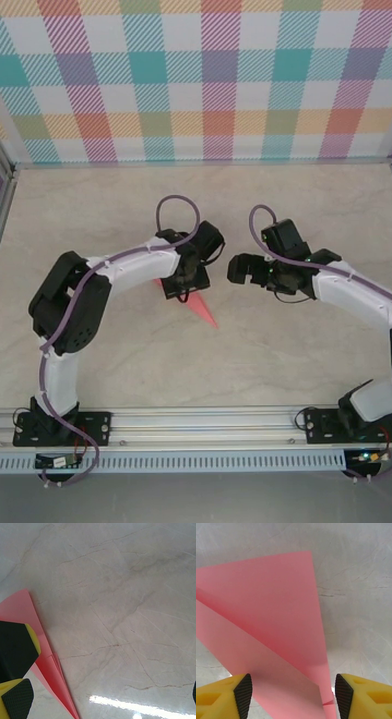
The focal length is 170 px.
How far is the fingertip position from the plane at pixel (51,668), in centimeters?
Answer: 15.6 centimeters
